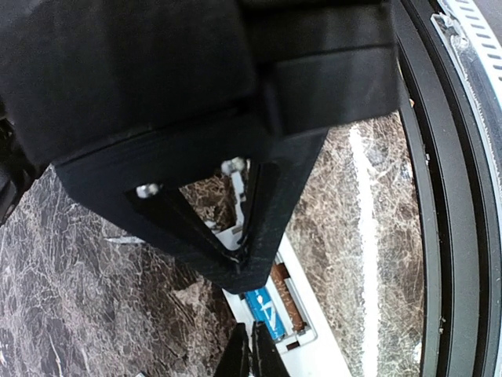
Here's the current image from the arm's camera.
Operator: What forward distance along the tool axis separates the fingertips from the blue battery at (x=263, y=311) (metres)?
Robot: About 0.014 metres along the axis.
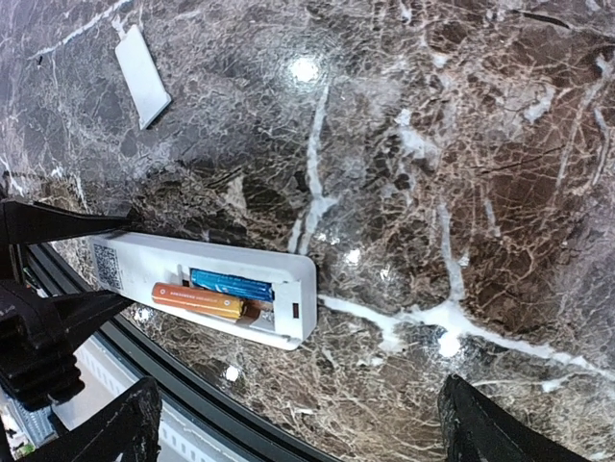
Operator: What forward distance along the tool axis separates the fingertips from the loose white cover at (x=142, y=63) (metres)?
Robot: About 0.115 metres along the axis.
